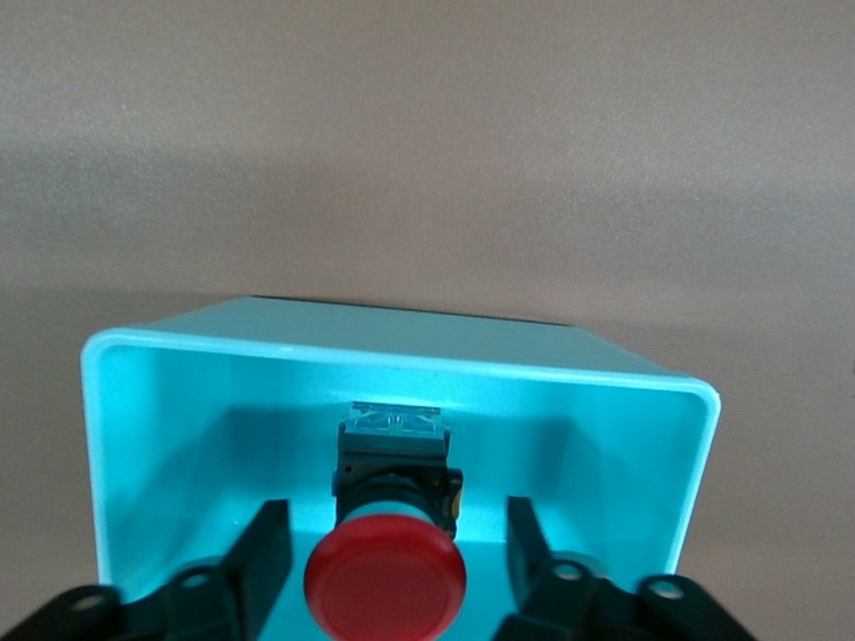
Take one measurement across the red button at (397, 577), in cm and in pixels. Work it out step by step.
Real size ≈ 3.6 cm
Endpoints: (306, 577), (465, 577)
Size in the image = 465 - 306 = 159 px
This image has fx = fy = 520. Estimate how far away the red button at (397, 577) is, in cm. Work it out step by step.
Distance from the camera = focal length * real size / size in the image = 520 * 3.6 / 159 = 11.8 cm
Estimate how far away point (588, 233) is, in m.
0.180
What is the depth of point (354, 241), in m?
0.177
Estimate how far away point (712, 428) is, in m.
0.121
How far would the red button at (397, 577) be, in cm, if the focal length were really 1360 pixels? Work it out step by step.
Distance from the camera = focal length * real size / size in the image = 1360 * 3.6 / 159 = 30.8 cm
